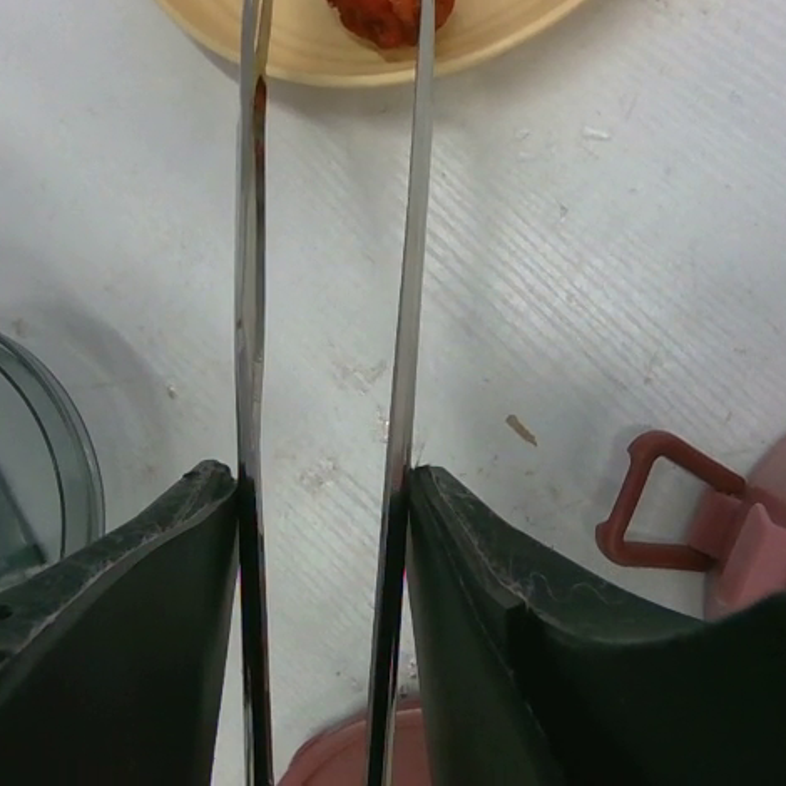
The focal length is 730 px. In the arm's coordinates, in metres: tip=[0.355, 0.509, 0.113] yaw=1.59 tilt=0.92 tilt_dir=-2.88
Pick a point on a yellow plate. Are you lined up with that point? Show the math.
Yellow plate: pixel (484, 25)
Going straight down, the gripper lands at: (408, 443)
Gap right in the image ≈ 0.025 m
Gap up in the image ≈ 0.129 m
Image right, in the arm's axes = (cos(yaw), sin(yaw)) = (cos(1.59), sin(1.59)) = (-0.019, 1.000)
Image up, in the arm's axes = (-sin(yaw), cos(yaw)) = (-1.000, -0.019)
Move = gap right * image right + gap up * image up = 0.025 * (-0.019, 1.000) + 0.129 * (-1.000, -0.019) = (-0.129, 0.023) m
Target = tip + move = (0.355, 0.509) + (-0.129, 0.023) = (0.226, 0.532) m
Distance to move = sqrt((-0.129)^2 + 0.023^2) = 0.131 m
Lined up (within 0.02 m)? 0.131 >= 0.02, so no
